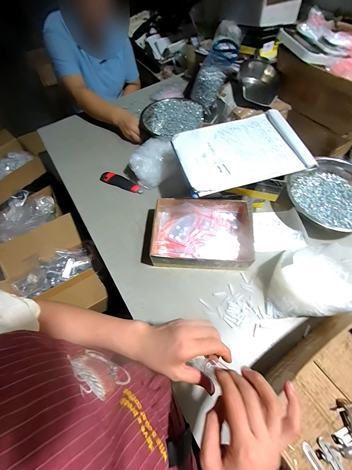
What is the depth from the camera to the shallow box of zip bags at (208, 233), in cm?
56.3
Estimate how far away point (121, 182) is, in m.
0.670
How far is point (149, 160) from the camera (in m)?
0.639
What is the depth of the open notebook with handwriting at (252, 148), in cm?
53.1
